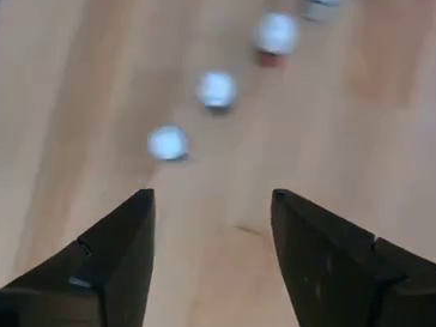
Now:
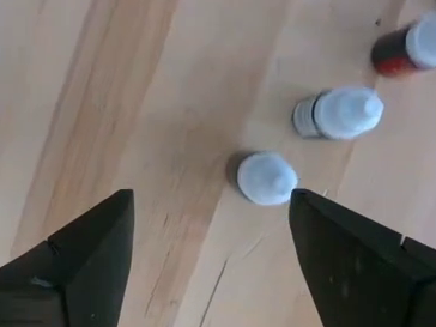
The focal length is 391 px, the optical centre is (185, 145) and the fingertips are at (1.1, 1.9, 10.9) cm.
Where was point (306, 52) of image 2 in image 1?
[209, 58]
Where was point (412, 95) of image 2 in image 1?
[290, 74]
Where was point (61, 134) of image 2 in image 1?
[56, 132]
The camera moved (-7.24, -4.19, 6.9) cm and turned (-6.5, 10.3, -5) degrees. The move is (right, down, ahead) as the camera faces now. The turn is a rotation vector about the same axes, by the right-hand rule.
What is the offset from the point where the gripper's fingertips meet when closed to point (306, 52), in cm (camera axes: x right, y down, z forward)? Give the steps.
Match in image 1: (209, 58)
Lens distortion: small
With the camera's turn undone = (209, 58) rotated by (6.5, -10.3, 5) degrees = (148, 9)
Disparity in x = 148 − 306 = -158 px
Pixels from centre = 148 − 185 = -37 px
Depth = (focal length × move right − pixels from centre × move ahead) / disparity = (391 × (-7.24) − (-37) × 6.9) / (-158) = (-2830.84 − (-255.3)) / (-158) = -2575.54 / (-158) = 16.3 cm
Right of the camera = (x − centre x) × depth / focal length = (306 − 185) × 16.3 / 391 = 5.0 cm
Down from the camera = (y − centre y) × depth / focal length = (52 − 145) × 16.3 / 391 = -3.9 cm
Offset = (right, down, depth) − fingertips = (5.0, -3.9, 16.3) − (1.1, 1.9, 10.9) = (3.9, -5.8, 5.4) cm
Between the fingers? no
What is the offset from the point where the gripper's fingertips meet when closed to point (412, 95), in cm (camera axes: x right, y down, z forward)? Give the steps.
Match in image 1: (290, 74)
Lens distortion: small
With the camera's turn undone = (290, 74) rotated by (6.5, -10.3, 5) degrees = (227, 37)
Disparity in x = 227 − 412 = -185 px
Pixels from centre = 227 − 185 = 42 px
Depth = (focal length × move right − pixels from centre × move ahead) / disparity = (391 × (-7.24) − 42 × 6.9) / (-185) = (-2830.84 − 289.8) / (-185) = -3120.64 / (-185) = 16.9 cm
Right of the camera = (x − centre x) × depth / focal length = (412 − 185) × 16.9 / 391 = 9.8 cm
Down from the camera = (y − centre y) × depth / focal length = (95 − 145) × 16.9 / 391 = -2.2 cm
Offset = (right, down, depth) − fingertips = (9.8, -2.2, 16.9) − (1.1, 1.9, 10.9) = (8.7, -4.1, 6.0) cm
Between the fingers? no
